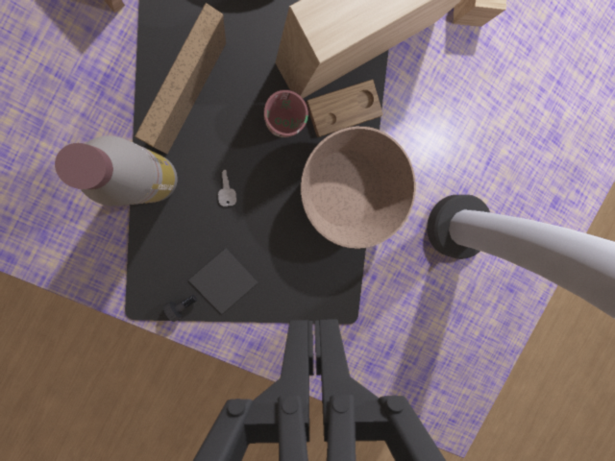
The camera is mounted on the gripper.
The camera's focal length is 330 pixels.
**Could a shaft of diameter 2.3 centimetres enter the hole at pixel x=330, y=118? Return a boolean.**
False

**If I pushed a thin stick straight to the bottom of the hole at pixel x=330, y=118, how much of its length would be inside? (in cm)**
0.4 centimetres

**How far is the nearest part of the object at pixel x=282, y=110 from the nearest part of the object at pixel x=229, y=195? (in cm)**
7.1 centimetres

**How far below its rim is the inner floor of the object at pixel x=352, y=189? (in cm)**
5.2 centimetres

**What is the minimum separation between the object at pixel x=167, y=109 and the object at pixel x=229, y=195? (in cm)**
6.4 centimetres

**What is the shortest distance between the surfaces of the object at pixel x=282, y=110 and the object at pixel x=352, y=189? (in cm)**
2.6 centimetres

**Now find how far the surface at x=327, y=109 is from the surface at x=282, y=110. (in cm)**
5.4 centimetres

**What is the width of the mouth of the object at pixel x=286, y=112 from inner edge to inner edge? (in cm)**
4.3 centimetres

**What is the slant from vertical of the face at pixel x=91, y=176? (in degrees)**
90°

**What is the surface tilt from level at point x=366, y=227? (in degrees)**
68°

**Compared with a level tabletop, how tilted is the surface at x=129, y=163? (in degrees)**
66°

